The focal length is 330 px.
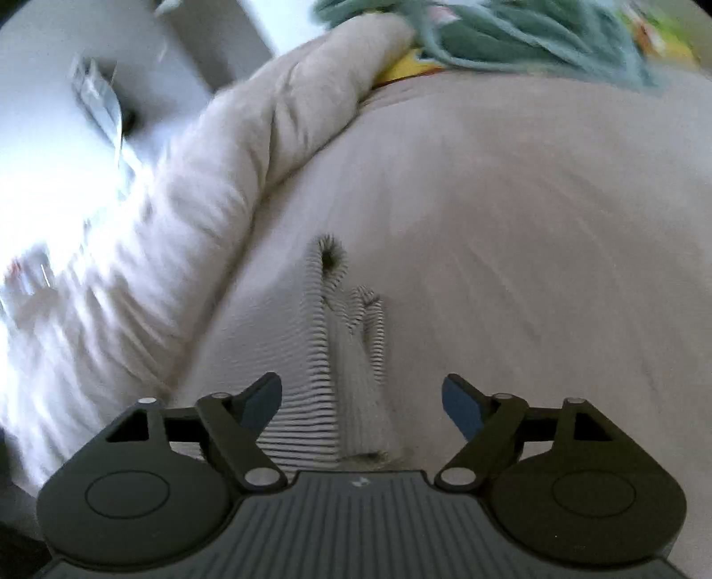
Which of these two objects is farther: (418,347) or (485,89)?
(485,89)

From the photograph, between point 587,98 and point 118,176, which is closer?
point 587,98

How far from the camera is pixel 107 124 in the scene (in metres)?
1.345

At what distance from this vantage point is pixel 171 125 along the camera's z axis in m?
1.838

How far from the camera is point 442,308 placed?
0.255m

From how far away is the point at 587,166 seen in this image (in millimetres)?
275

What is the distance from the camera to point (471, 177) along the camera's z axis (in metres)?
0.336

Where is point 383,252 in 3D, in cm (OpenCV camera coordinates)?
(2.1, -5.1, 31.9)

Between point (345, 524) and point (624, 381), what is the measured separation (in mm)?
207

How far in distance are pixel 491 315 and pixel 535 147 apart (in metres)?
0.242

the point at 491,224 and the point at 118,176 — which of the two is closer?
the point at 491,224

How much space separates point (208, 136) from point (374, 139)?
25.9cm

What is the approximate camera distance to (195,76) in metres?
2.002

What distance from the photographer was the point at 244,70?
7.801 ft

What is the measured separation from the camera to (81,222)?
1359 mm

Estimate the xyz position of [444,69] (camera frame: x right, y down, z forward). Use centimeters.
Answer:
(18.8, -54.0, 60.9)

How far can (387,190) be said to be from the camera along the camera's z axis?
0.380 m

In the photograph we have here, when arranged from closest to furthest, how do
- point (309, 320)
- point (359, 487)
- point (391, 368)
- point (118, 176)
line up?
point (359, 487), point (309, 320), point (391, 368), point (118, 176)

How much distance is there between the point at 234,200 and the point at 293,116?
8.72 inches

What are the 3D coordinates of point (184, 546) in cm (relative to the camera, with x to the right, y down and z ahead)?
(-2.7, 3.7, 3.5)

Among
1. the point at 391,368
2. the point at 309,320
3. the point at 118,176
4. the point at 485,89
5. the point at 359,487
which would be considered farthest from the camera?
the point at 118,176

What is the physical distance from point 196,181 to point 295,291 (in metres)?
0.297
